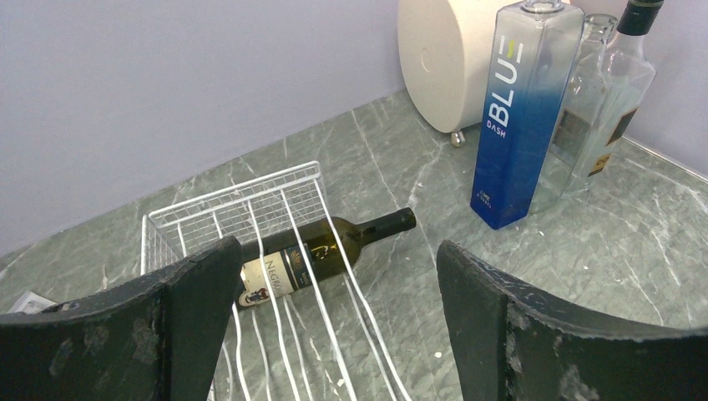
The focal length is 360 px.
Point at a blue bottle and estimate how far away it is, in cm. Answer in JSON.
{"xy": [539, 24], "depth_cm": 31.8}
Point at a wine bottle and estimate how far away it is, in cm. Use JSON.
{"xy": [284, 259], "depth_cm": 41.6}
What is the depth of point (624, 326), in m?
0.065
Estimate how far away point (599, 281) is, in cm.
43.7
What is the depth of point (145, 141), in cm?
58.3
